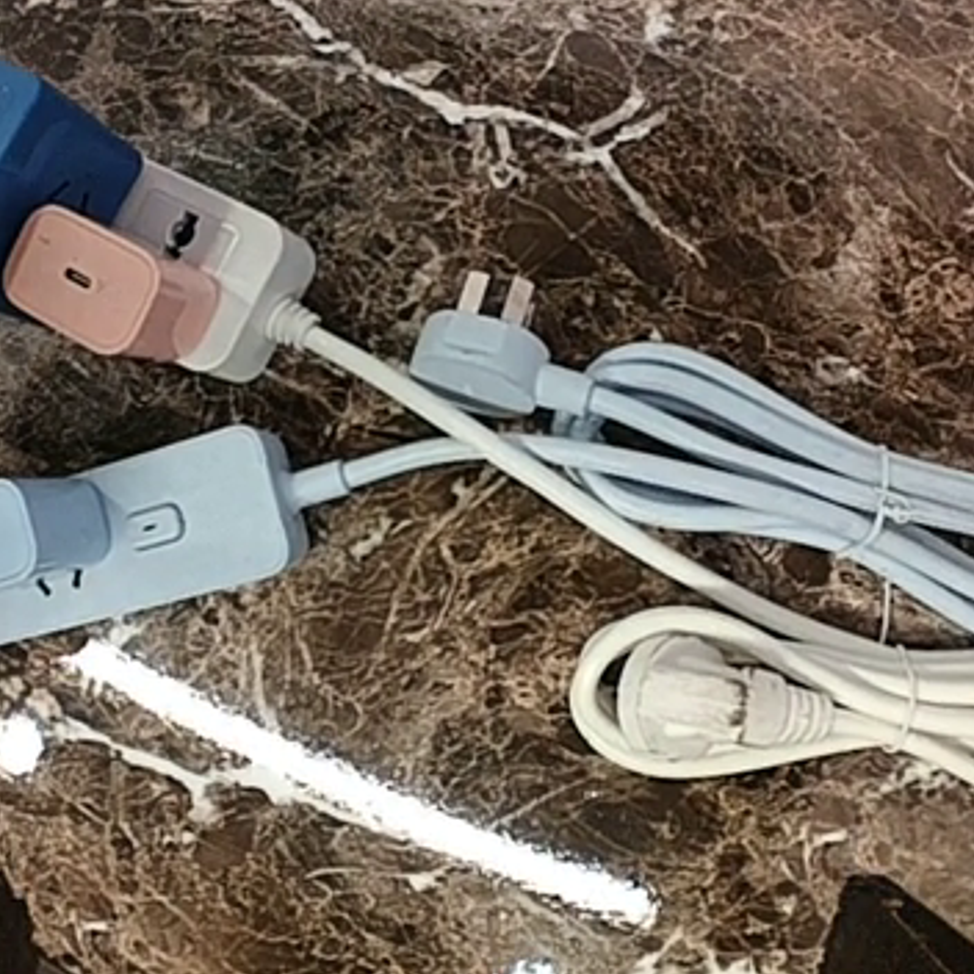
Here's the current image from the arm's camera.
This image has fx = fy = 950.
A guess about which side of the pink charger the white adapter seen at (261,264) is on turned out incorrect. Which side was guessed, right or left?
left

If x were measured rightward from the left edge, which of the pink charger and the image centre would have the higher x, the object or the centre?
the centre

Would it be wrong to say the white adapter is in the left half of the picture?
no

